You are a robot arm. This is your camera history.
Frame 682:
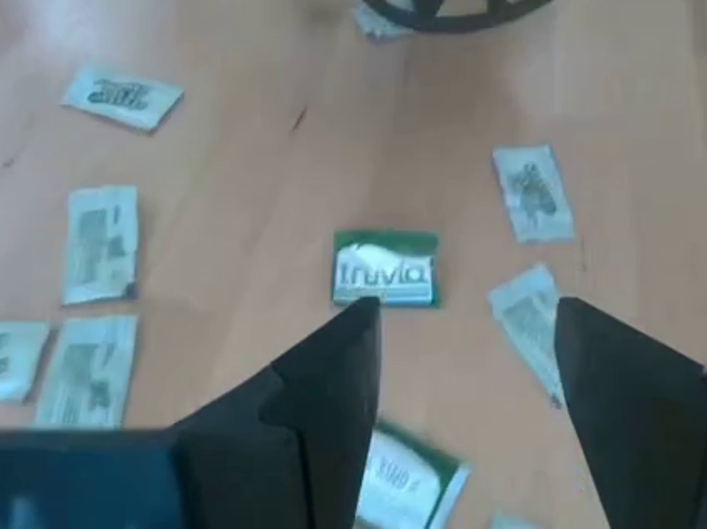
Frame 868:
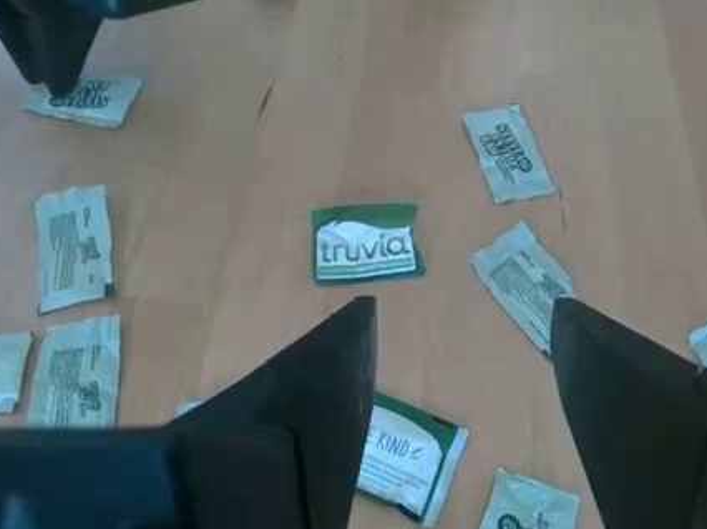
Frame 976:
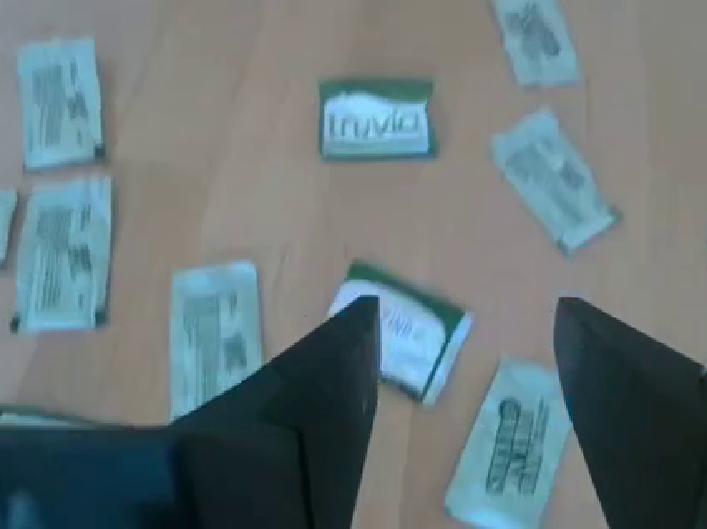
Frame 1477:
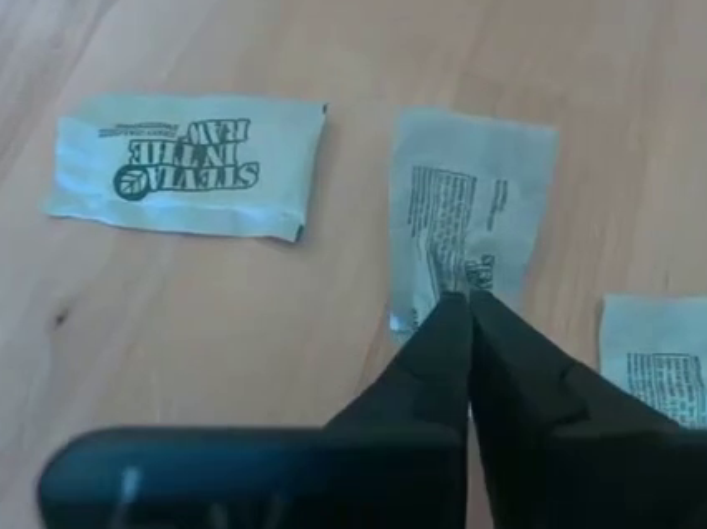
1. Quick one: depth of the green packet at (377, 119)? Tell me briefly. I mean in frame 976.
Roughly 23.8 centimetres.
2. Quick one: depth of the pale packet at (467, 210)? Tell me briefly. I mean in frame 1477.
Roughly 11.5 centimetres.
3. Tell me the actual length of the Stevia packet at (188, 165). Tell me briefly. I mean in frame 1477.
Around 6.1 centimetres long.
